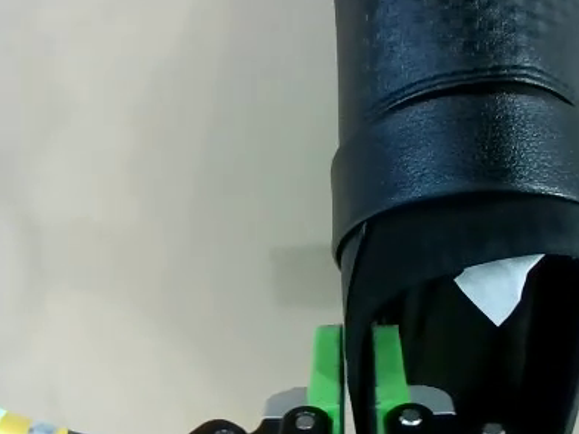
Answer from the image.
[INFO] the textured black shoe seen at column 471, row 67 depth: 10.7 cm
[INFO] camera range to the surface at column 176, row 310: 23.6 cm
[INFO] which nearer the surface at column 87, row 273 vs the surface at column 405, row 160: The surface at column 405, row 160
[INFO] d(the textured black shoe seen at column 471, row 67, the surface at column 273, row 214): 11.6 cm
[INFO] the surface at column 232, row 109 vs the surface at column 39, row 188 farther: The surface at column 39, row 188
[INFO] viewer distance to the surface at column 273, row 214: 21.0 cm
[INFO] the surface at column 14, row 53 range from camera: 20.9 cm
[INFO] the surface at column 39, row 188 → the surface at column 176, row 310 length: 8.5 cm
